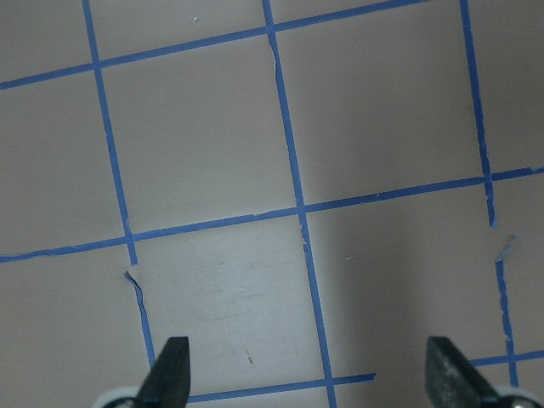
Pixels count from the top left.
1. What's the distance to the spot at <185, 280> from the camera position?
Depth: 54.2 cm.
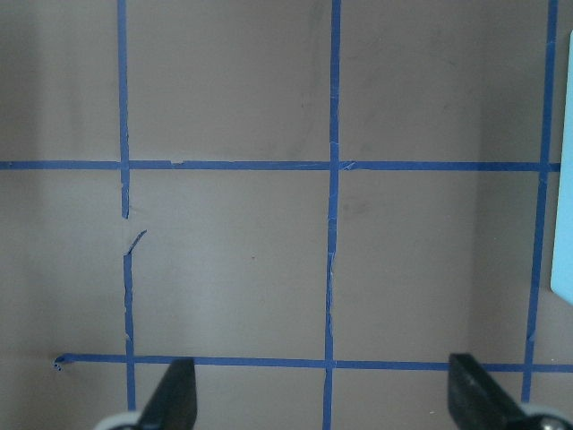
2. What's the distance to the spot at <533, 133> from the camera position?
Depth: 47.0 cm.
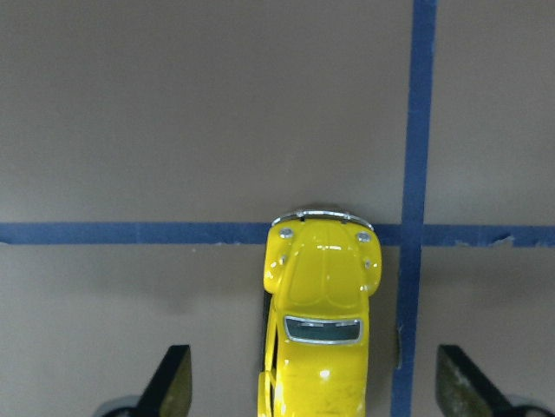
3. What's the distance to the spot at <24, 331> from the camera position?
Depth: 18.2 cm.
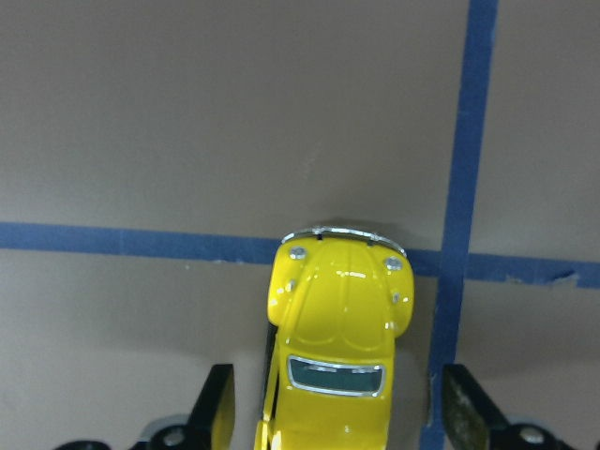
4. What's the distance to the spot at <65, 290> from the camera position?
Depth: 16.2 cm.
